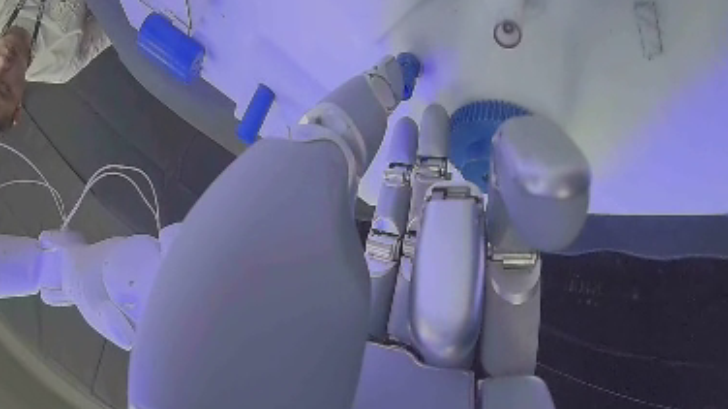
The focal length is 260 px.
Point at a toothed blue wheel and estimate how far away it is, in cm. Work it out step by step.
Position in the image: (475, 126)
Opposite edges: (459, 168), (498, 101)
Apparent size = sqrt((498 - 459)^2 + (168 - 101)^2) = 78 px
Physical size ≈ 3.5 cm
Distance from the camera = focal length * physical size / apparent size = 260 * 3.5 / 78 = 11.7 cm
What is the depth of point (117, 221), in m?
1.007
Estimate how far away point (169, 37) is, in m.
0.195
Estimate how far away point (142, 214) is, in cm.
107.6
